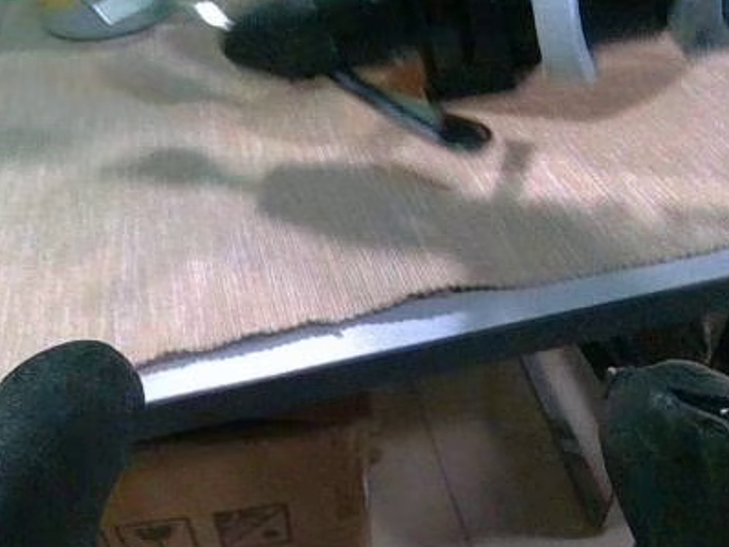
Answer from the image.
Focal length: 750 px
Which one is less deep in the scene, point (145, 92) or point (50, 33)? point (145, 92)
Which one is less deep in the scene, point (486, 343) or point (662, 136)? point (486, 343)
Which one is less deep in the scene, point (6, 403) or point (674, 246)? point (6, 403)
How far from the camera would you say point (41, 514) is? 6.7 centimeters
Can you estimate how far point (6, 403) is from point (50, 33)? 36.4 centimeters
